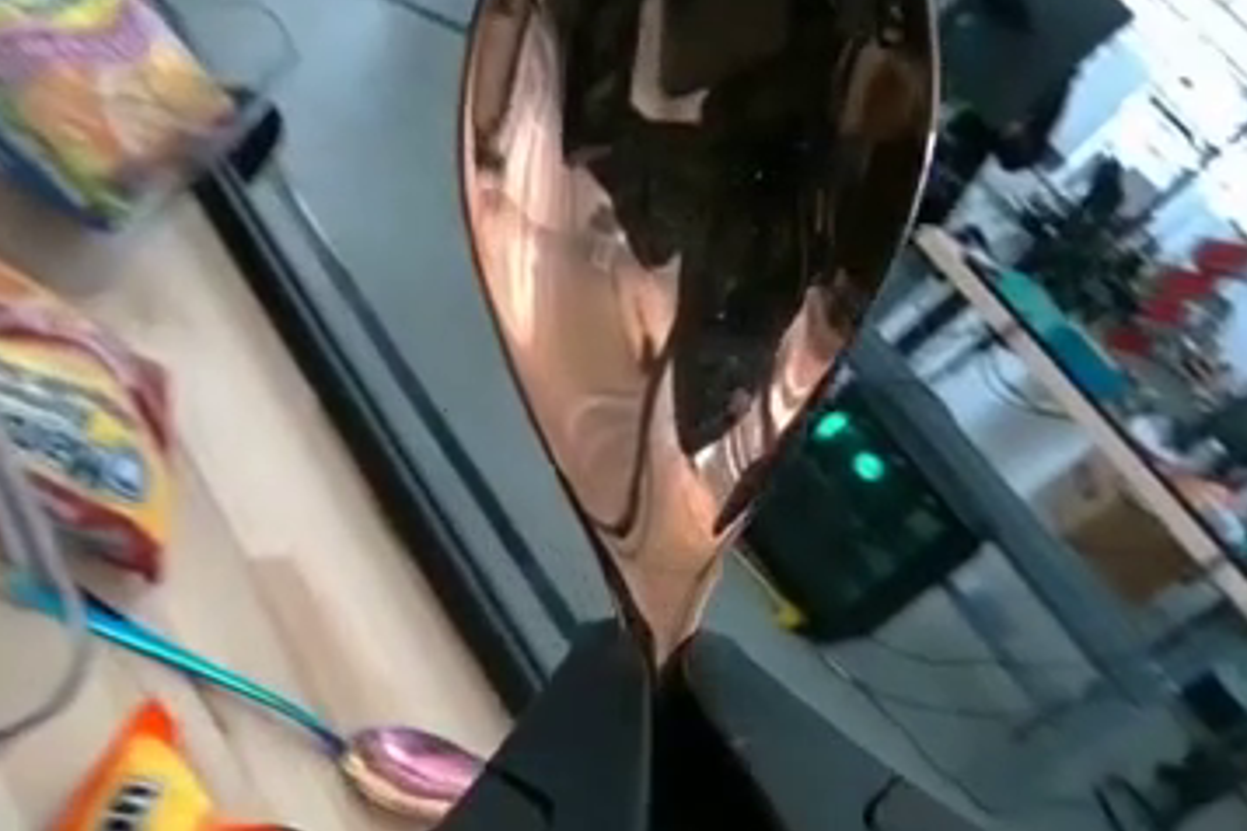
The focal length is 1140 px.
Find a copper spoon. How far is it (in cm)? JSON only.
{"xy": [696, 207], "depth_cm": 10.0}
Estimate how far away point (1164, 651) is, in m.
2.750
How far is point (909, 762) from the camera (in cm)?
279.6
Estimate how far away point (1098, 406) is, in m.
2.767
